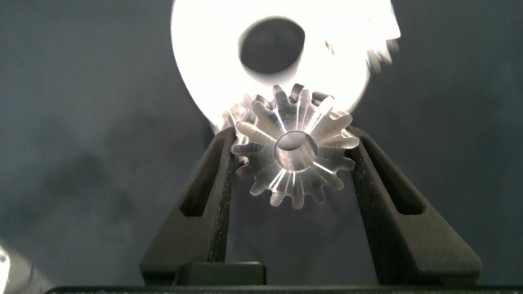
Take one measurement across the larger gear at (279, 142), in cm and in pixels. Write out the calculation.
Real size ~ 4.8 cm
Edge pixels: (236, 127), (350, 169)
Apparent size = sqrt((350 - 236)**2 + (169 - 127)**2) = 121 px
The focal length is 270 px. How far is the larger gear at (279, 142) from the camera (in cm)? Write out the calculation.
Distance from the camera = focal length * real size / apparent size = 270 * 4.8 / 121 = 10.7 cm
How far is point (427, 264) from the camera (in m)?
0.062
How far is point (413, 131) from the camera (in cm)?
20.8
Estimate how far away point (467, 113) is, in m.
0.203
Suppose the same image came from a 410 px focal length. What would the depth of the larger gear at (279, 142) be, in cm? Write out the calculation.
Distance from the camera = focal length * real size / apparent size = 410 * 4.8 / 121 = 16.3 cm
